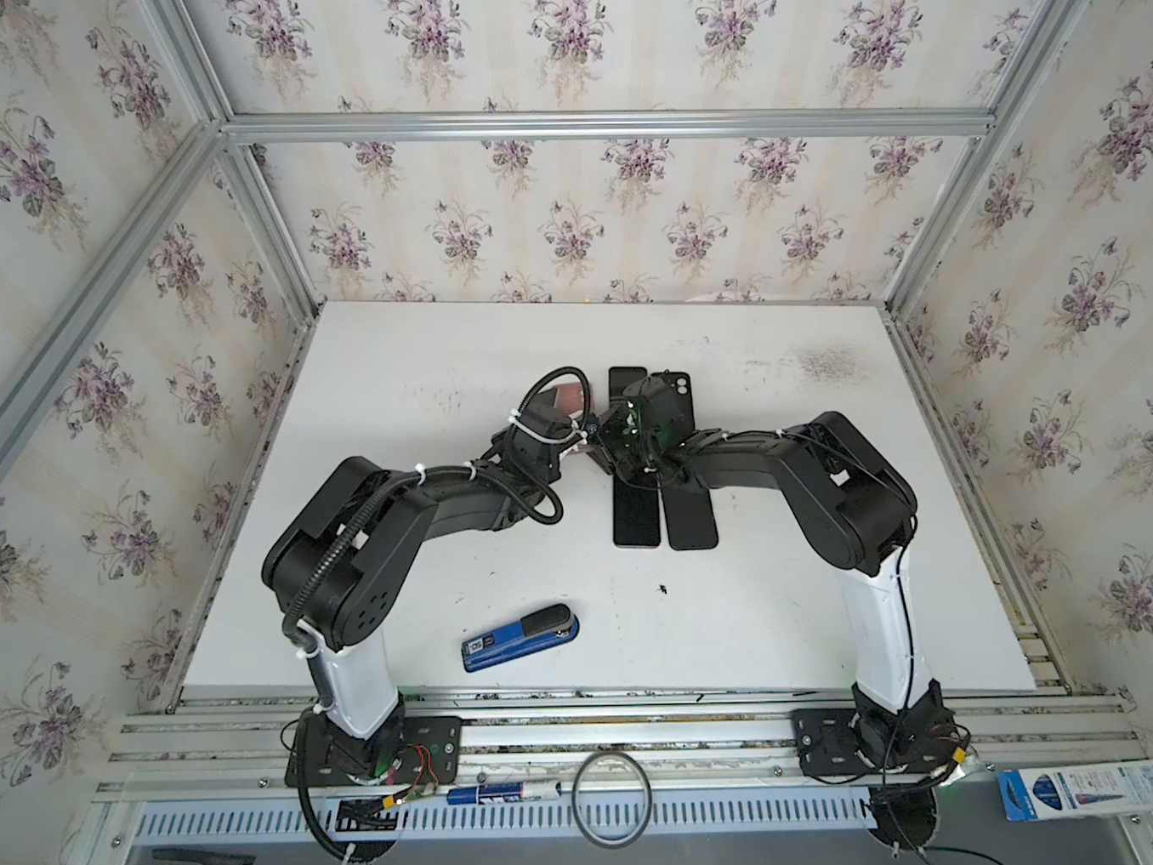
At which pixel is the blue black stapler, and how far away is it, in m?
(555, 623), 0.793 m
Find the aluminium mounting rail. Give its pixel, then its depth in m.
(689, 738), 0.758 m
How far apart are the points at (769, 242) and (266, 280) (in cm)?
94.6
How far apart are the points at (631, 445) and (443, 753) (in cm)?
44.4
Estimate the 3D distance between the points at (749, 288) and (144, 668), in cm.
116.3
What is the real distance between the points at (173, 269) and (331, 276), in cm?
35.5
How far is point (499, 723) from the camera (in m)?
0.77
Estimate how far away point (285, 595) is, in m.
0.49
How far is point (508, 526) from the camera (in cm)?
71.5
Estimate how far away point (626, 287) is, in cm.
126.2
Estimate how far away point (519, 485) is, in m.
0.71
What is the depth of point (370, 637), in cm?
50.6
